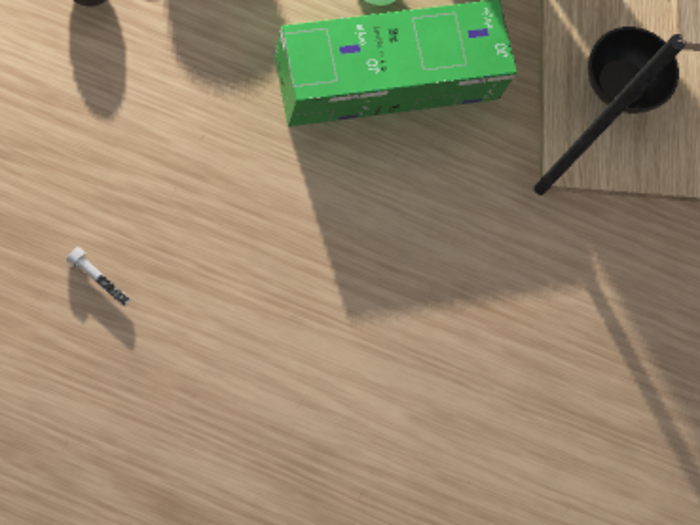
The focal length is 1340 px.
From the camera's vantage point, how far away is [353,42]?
49.12 inches

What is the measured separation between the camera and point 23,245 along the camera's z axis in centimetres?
121.2

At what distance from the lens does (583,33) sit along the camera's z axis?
1349 millimetres

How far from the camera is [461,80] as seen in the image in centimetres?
125.7

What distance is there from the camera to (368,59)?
1.245 m

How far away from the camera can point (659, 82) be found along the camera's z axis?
52.44 inches
